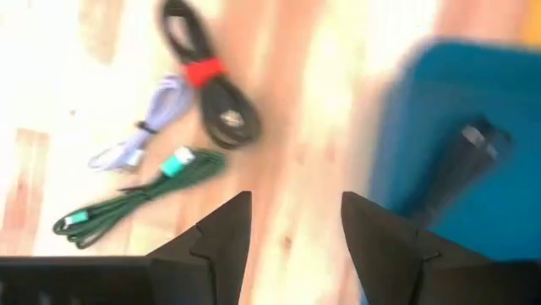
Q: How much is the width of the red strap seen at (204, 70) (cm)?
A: 1.6
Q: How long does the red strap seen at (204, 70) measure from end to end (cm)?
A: 3.0
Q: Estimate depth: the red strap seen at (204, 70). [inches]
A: 8.5
